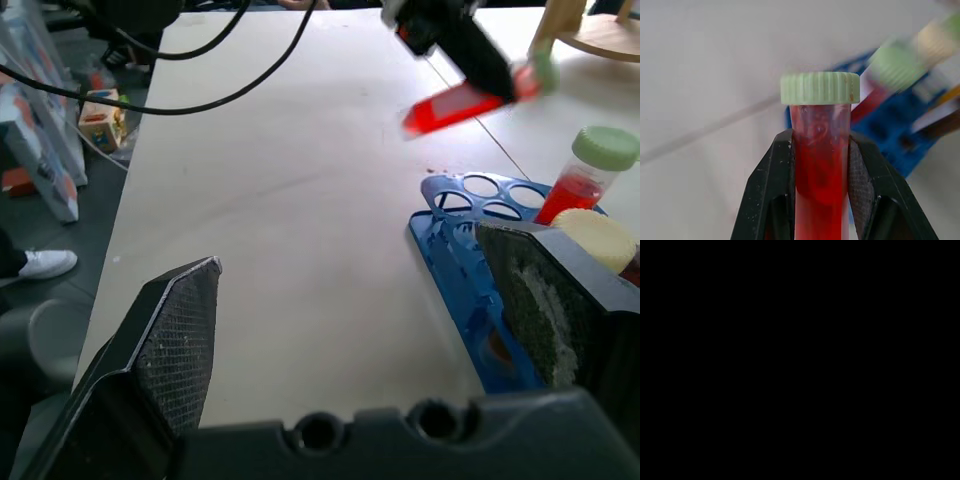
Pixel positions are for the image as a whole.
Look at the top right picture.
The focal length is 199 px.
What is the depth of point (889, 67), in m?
0.130
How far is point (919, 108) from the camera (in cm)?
23.2
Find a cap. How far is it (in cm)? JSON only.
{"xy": [820, 88], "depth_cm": 7.6}
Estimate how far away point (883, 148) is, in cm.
19.4
